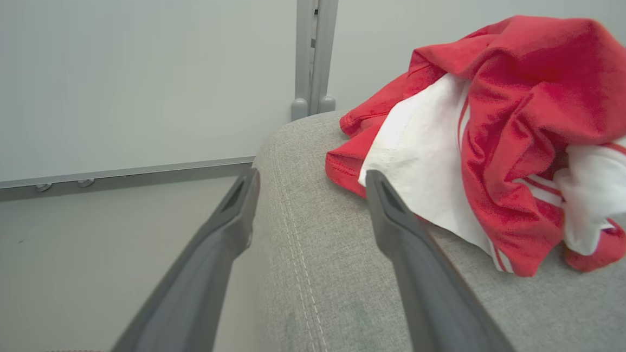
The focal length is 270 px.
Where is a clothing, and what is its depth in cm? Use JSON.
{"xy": [548, 85], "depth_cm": 14.5}
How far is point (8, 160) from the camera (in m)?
0.555
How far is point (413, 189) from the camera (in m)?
0.193
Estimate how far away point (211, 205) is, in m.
0.658
